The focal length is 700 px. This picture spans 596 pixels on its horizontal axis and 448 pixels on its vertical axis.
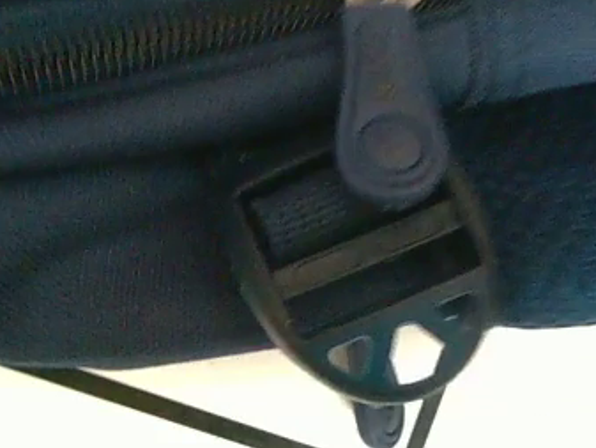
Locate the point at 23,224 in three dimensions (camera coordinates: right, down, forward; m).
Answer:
(-0.037, 0.000, 0.096)

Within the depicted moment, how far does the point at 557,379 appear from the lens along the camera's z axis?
0.144 m

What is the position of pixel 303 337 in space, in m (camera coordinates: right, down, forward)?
(0.001, 0.014, 0.087)

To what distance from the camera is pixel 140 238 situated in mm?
99

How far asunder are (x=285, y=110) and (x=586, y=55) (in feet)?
0.154

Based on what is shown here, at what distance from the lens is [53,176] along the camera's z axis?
9.8 centimetres

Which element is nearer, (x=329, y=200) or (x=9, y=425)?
(x=329, y=200)

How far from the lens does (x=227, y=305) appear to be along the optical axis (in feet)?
0.322

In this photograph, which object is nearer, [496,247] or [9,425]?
[496,247]

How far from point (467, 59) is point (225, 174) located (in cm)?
3.9

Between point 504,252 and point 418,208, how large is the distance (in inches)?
0.62

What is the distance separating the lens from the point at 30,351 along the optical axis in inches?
3.79

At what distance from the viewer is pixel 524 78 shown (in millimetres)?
106

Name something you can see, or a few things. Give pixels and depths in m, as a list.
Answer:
- dark buckle (368,275): 0.090 m

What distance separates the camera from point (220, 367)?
13.2 centimetres

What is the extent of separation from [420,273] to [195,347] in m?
0.033

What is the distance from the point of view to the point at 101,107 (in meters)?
0.096
